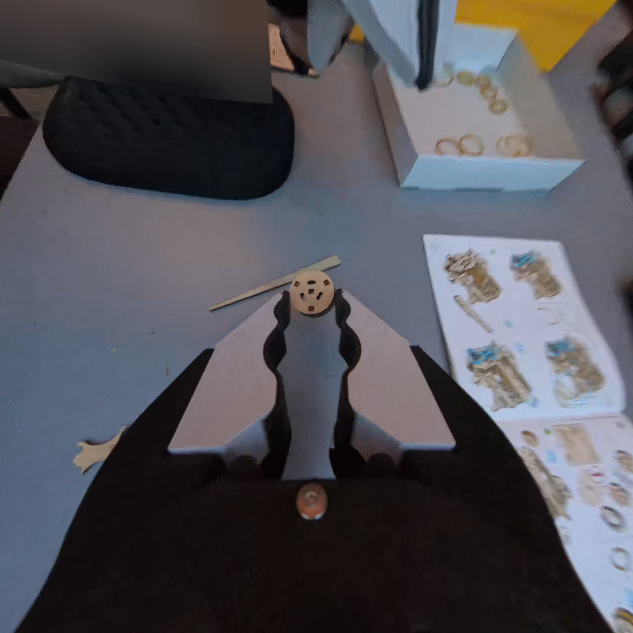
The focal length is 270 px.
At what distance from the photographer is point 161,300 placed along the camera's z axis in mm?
181

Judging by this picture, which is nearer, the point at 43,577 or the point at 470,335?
the point at 43,577

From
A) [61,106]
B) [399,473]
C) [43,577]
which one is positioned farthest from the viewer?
[61,106]

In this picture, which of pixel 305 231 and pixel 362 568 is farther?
pixel 305 231

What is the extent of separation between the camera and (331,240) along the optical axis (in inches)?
8.50

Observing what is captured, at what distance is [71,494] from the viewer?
0.140 m

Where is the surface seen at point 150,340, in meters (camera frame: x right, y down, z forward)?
(-0.107, 0.015, 0.171)

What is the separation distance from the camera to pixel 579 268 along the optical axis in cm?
24.5

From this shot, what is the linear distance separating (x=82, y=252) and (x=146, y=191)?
0.065m

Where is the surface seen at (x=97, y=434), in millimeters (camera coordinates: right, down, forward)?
(-124, 67, 151)

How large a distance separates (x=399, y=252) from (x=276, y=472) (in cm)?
18.5

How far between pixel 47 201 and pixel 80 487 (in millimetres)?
193

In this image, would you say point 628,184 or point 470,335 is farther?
point 628,184

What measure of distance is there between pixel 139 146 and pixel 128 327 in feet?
0.440

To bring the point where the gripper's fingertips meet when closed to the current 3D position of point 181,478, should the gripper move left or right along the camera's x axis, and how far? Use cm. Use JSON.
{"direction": "left", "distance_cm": 2.8}

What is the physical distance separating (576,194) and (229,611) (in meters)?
0.404

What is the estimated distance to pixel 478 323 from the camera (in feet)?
0.688

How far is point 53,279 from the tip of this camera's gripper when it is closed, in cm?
17.3

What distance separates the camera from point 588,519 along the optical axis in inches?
6.87

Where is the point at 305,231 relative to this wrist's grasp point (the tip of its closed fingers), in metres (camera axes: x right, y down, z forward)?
(-0.007, -0.056, 0.062)

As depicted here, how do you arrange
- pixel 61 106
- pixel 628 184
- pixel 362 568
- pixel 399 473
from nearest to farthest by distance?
1. pixel 362 568
2. pixel 399 473
3. pixel 61 106
4. pixel 628 184

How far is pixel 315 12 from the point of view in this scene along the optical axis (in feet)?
0.366

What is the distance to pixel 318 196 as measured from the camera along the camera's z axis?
0.747 feet

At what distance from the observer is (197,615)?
38mm

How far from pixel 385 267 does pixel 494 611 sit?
0.198 m

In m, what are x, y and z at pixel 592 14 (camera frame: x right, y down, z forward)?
(0.295, -0.322, 0.283)

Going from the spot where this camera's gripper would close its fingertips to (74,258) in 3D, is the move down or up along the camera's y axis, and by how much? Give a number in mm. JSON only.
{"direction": "up", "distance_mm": 26}
